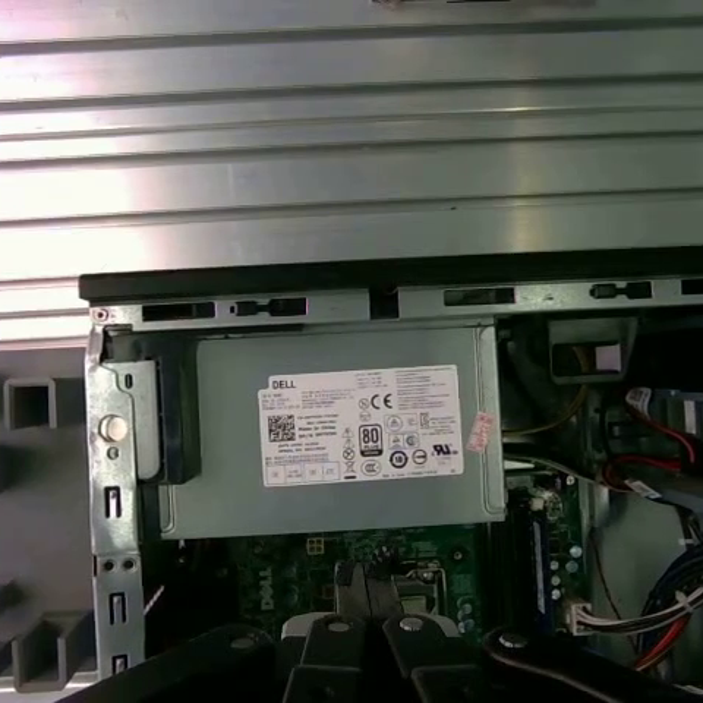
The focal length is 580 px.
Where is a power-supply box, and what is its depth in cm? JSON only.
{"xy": [330, 432], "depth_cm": 22.3}
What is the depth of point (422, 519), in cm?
22.3
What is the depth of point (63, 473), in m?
0.371
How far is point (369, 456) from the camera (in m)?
0.223
